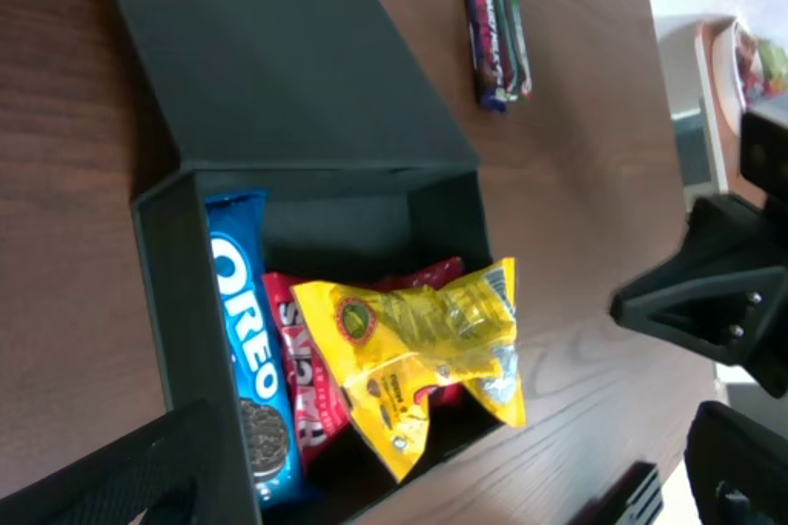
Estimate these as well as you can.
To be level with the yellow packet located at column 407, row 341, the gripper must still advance 0.154 meters.
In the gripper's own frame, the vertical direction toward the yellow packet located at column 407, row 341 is down.
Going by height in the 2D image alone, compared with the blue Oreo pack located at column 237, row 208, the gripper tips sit lower.
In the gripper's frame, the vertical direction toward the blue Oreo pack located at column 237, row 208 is down.
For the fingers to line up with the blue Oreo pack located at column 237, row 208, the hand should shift 0.116 meters left.
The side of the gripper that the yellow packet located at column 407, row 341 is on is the left.
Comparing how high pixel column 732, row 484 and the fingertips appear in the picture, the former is lower.
